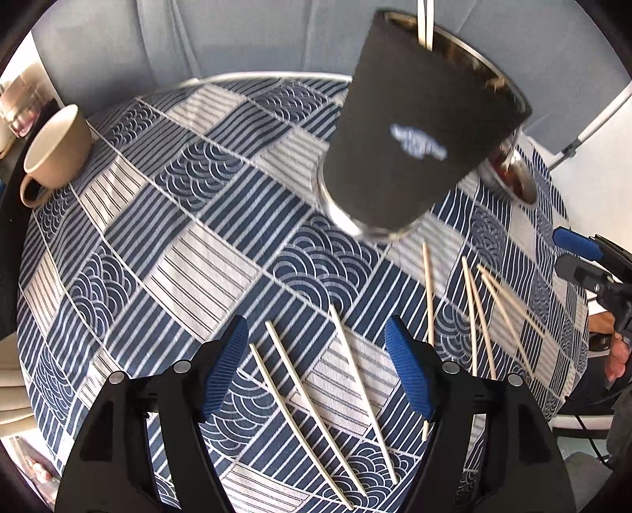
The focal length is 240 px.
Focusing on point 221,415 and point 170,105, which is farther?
point 170,105

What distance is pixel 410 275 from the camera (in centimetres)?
20.8

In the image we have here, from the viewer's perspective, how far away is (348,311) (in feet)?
0.618

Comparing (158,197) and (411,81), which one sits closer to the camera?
(411,81)

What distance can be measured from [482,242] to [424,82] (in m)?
0.229

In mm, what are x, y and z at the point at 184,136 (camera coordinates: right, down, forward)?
(-140, -129, 212)

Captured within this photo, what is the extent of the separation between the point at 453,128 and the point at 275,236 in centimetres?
15.2

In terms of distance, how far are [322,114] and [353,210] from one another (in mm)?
144

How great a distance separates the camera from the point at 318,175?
8.53 inches

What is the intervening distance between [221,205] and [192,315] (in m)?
0.096

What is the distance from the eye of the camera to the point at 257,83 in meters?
0.252

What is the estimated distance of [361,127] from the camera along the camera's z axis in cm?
12.6

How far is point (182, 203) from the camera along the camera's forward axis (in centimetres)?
19.1

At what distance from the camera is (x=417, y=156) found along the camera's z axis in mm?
113

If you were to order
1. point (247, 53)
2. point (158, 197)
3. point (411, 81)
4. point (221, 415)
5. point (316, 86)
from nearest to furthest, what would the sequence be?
point (411, 81), point (221, 415), point (158, 197), point (247, 53), point (316, 86)

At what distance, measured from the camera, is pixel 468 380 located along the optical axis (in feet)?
0.211

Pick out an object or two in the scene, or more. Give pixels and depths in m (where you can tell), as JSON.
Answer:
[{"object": "beige mug", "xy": [55, 149]}, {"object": "patterned tablecloth", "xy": [166, 236], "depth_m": 0.180}, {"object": "tall black cup", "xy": [419, 133], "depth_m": 0.102}]

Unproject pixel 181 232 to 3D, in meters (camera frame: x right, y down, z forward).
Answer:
(-0.113, -0.021, 0.183)
